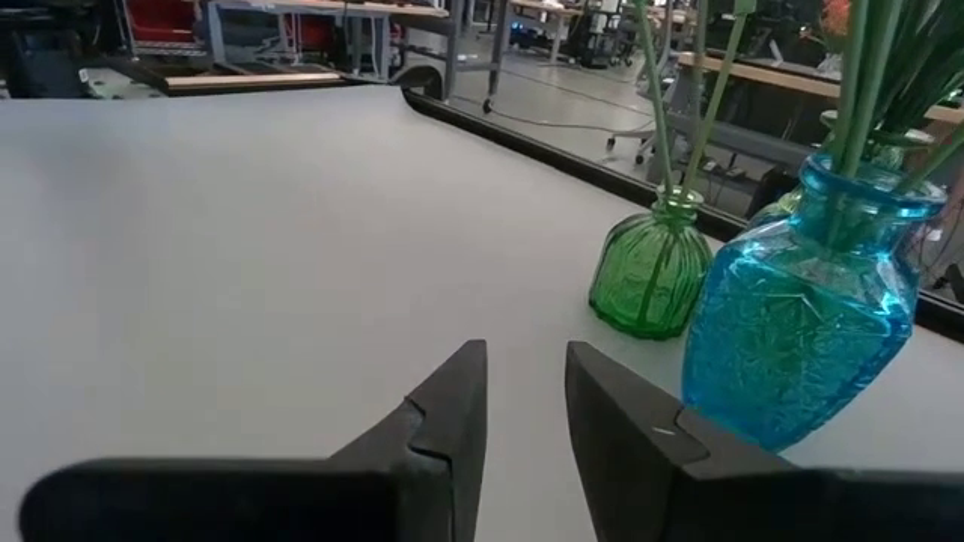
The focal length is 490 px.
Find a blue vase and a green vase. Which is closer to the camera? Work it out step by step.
Blue vase: at (802, 328), depth ~ 17.8 cm
Green vase: at (654, 261), depth ~ 27.0 cm
Comparison: 17.8 < 27.0
Answer: blue vase
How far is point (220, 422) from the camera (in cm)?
19.2
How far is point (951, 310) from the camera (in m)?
0.349
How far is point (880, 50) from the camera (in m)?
0.156
